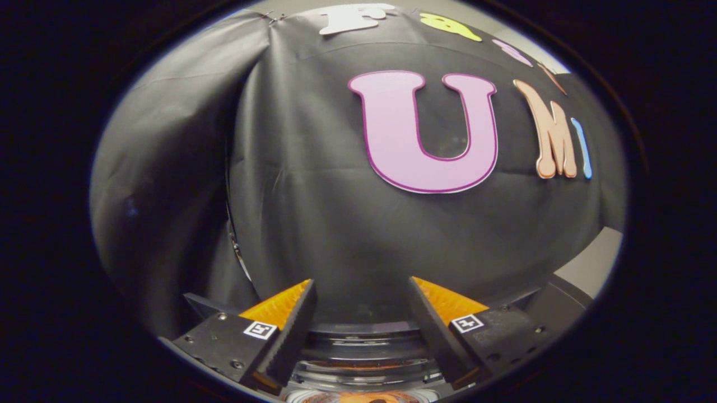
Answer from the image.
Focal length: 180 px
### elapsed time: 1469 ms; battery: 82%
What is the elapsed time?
1469 ms

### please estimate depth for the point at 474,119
Maybe 27.4 cm.

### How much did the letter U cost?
Can't tell from the photo.

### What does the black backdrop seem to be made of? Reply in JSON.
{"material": "fabric"}

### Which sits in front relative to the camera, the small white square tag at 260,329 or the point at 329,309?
Pretty sure it's the small white square tag at 260,329.

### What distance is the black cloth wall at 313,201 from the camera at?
34.0 cm or so.

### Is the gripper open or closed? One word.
Open

